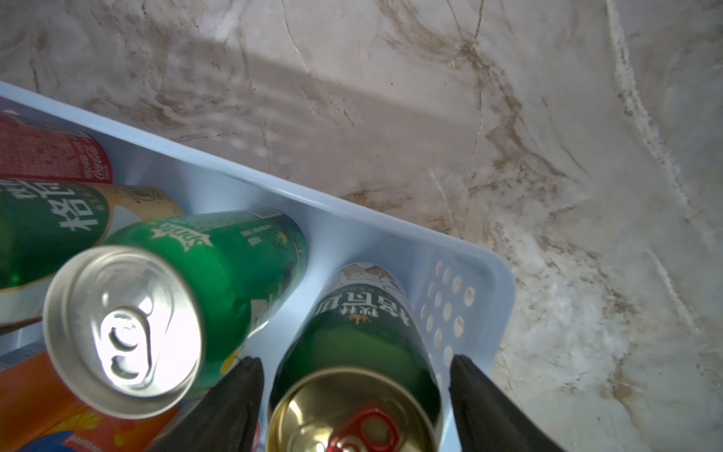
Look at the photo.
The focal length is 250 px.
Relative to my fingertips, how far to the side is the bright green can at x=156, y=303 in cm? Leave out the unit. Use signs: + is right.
-6.4
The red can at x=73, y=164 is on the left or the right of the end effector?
left
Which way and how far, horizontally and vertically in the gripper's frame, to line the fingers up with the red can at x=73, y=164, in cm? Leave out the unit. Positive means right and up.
(-18.6, 4.7)
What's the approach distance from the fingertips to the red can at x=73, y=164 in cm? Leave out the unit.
10.0
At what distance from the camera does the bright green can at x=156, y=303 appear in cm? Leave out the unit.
8.1
